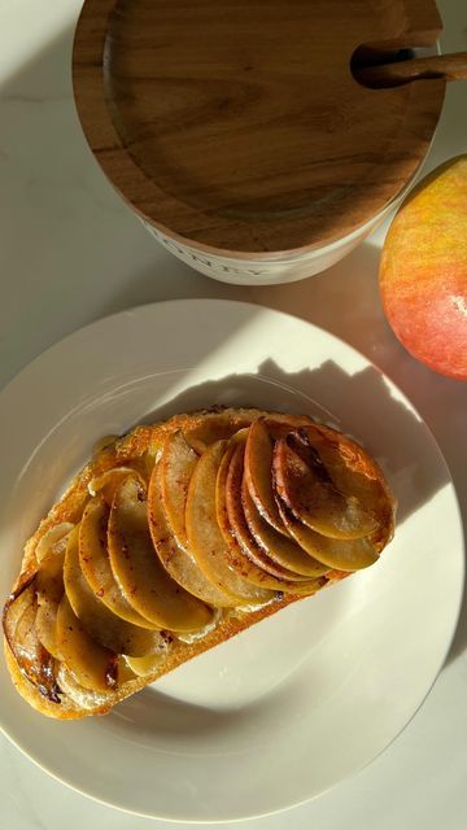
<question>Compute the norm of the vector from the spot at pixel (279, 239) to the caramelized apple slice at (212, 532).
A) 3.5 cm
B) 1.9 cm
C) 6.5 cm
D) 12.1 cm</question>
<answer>D)</answer>
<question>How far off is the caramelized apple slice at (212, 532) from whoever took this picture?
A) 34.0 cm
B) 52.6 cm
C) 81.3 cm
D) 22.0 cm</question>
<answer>B)</answer>
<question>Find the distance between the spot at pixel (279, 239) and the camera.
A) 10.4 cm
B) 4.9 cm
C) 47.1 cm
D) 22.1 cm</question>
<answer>C)</answer>
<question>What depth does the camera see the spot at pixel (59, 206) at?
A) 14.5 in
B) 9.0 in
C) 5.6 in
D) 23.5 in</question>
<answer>D)</answer>
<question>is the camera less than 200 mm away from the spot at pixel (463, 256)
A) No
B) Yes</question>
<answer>A)</answer>
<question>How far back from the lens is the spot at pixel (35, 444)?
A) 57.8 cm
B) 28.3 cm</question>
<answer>A)</answer>
